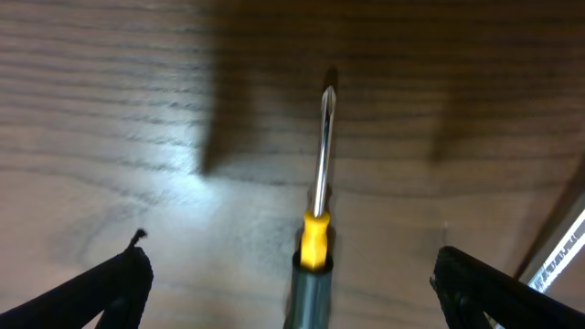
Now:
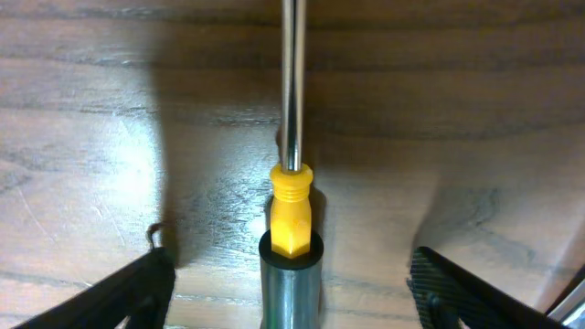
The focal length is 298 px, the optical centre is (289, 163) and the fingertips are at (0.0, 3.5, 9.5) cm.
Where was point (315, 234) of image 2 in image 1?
[329, 255]
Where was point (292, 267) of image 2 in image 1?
[313, 275]
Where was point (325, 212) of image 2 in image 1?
[337, 244]
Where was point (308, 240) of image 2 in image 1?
[324, 259]
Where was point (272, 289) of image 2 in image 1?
[299, 289]
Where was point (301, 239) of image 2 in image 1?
[320, 258]
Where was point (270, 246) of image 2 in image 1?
[299, 260]
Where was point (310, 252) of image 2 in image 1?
[325, 266]
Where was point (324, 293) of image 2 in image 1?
[331, 300]
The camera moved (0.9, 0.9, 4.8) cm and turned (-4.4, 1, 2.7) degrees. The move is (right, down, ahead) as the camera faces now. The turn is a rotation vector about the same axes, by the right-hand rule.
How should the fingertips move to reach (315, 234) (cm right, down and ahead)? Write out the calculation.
In image 1: (329, 255)
Lens distortion: small, but there's too little parallax to triangulate reliably
Depth ≈ 8.4 cm
Right of the camera = (x − centre x) × depth ÷ focal length = (315 − 289) × 8.4 ÷ 298 = 0.7 cm
Down from the camera = (y − centre y) × depth ÷ focal length = (234 − 163) × 8.4 ÷ 298 = 2.0 cm
From the fingertips = (right, down, depth) − fingertips = (0.7, 2.0, 8.4) − (0.0, 3.5, 9.5) = (0.7, -1.5, -1.1) cm
Would the fingertips close on that exact spot? no
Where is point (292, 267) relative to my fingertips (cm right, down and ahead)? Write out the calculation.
In image 1: (313, 275)
Lens distortion: small
Without the rotation = (313, 275) rotated by (4.4, -1, -2.7) degrees = (312, 248)
Shift in x = 312 − 292 = 20 px
Pixels from centre = 312 − 289 = 23 px
Depth = (focal length × move right − pixels from centre × move ahead) ÷ shift = (298 × 0.9 − 23 × 4.8) ÷ 20 = (268.2 − 110.4) ÷ 20 = 157.8 ÷ 20 = 7.9 cm
Right of the camera = (x − centre x) × depth ÷ focal length = (292 − 289) × 7.9 ÷ 298 = 0.1 cm
Down from the camera = (y − centre y) × depth ÷ focal length = (267 − 163) × 7.9 ÷ 298 = 2.8 cm
From the fingertips = (right, down, depth) − fingertips = (0.1, 2.8, 7.9) − (0.0, 3.5, 9.5) = (0.1, -0.7, -1.6) cm
Would the fingertips close on that exact spot? maybe
